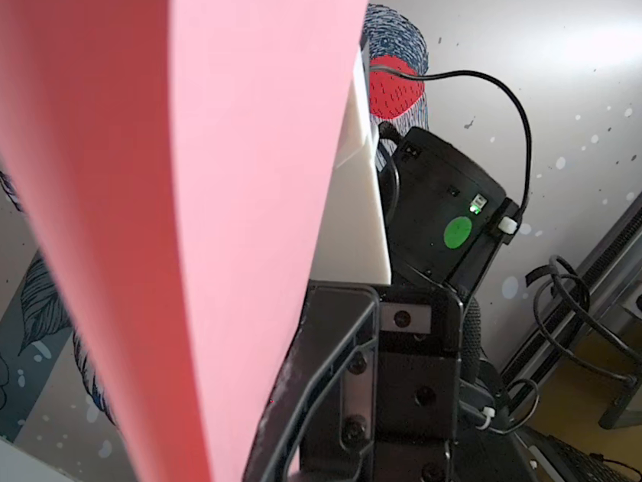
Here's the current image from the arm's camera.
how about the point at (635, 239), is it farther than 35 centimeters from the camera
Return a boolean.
True
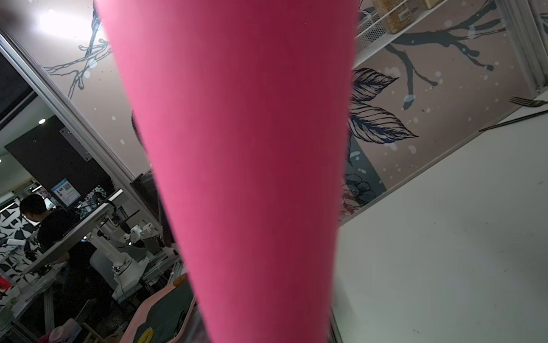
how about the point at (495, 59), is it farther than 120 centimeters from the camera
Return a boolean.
False
